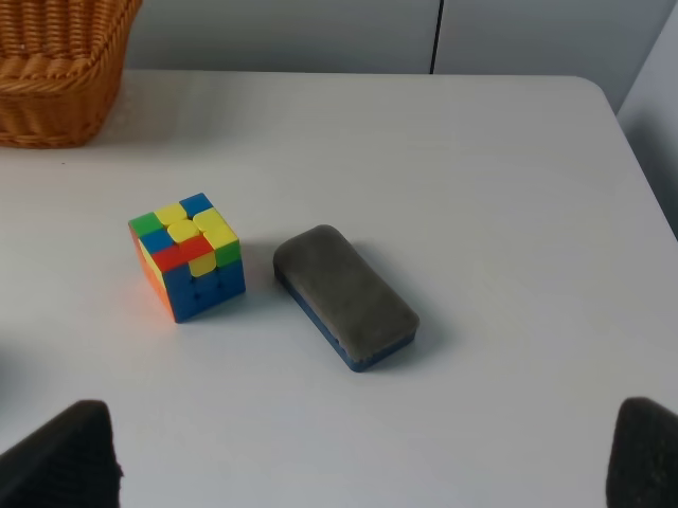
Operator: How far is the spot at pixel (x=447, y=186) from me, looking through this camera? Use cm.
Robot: 55.6 cm
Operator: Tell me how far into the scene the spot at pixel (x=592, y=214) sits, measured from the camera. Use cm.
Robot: 54.5 cm
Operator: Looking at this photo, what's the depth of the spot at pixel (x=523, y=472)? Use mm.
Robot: 395 mm
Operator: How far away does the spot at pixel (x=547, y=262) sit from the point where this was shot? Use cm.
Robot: 50.6 cm
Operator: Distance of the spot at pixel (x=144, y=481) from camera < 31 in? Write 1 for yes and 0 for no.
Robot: 1
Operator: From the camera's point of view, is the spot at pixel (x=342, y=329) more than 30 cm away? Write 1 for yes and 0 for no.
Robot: 1
